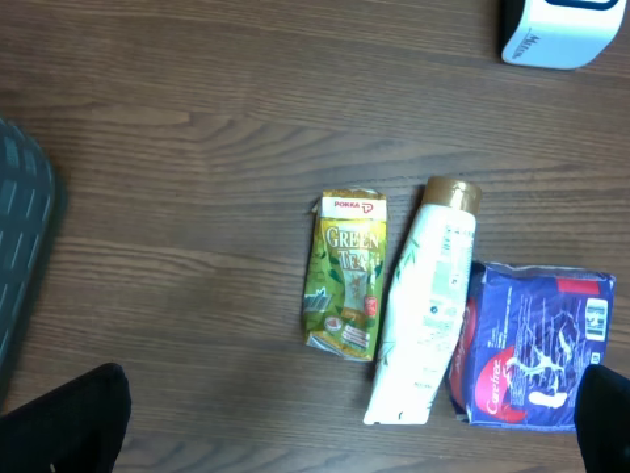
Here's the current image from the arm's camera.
How far forward along the tool axis does the white squeeze tube sit relative to the gripper's fingertips, in cm? Reply in plain English. Answer: 22.3 centimeters ahead.
How much space is there between your fingertips and the purple pack, in cm? Reply in plain English. Answer: 28.4 centimeters away.
Is the white squeeze tube found on the right side of the jaws from the camera's view? Answer yes or no. Answer: Yes
